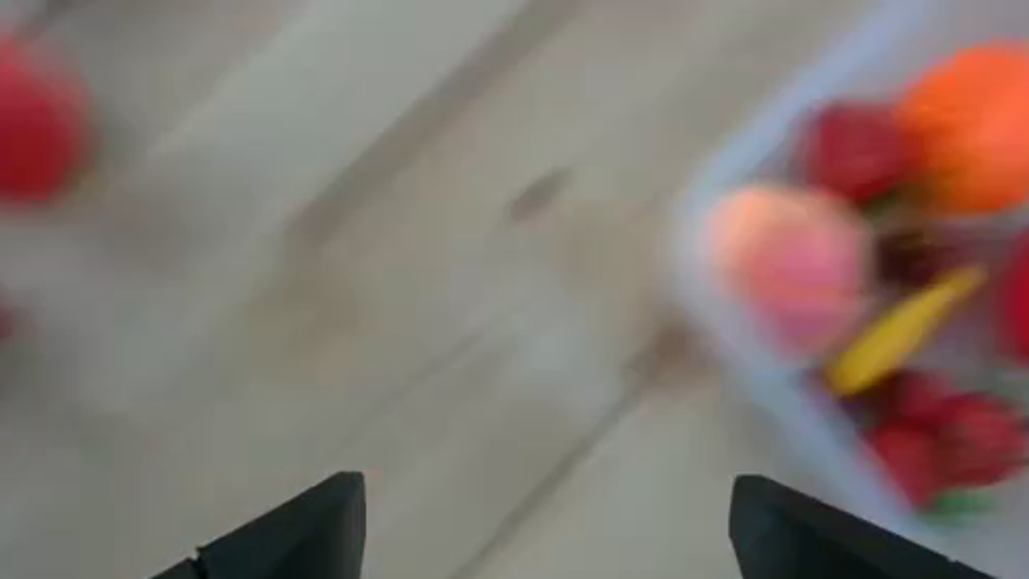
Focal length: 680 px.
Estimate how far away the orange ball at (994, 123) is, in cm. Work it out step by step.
Actual span: about 5.0 cm
Edges: (975, 47), (1014, 203)
Apparent span = sqrt((1014 - 975)^2 + (203 - 47)^2) = 161 px
Depth = focal length * actual span / apparent span = 680 * 5.0 / 161 = 21.1 cm
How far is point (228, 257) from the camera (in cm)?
21.0
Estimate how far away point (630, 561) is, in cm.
23.3
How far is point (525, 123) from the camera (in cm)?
22.1
